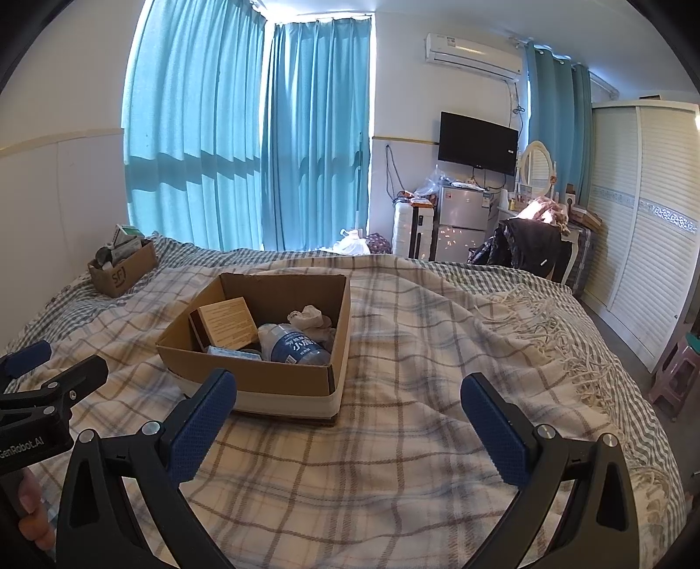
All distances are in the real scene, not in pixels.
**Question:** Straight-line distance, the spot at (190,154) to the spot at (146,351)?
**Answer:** 1.249 metres

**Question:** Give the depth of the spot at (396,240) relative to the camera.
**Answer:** 1.959 metres

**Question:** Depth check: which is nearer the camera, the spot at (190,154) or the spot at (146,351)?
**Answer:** The spot at (146,351)

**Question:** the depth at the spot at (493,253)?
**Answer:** 1.274 metres

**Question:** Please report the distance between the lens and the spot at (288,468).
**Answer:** 0.238 metres

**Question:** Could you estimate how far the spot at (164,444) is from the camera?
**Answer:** 0.055 metres

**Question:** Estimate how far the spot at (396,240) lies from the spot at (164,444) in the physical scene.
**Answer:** 1.994 metres

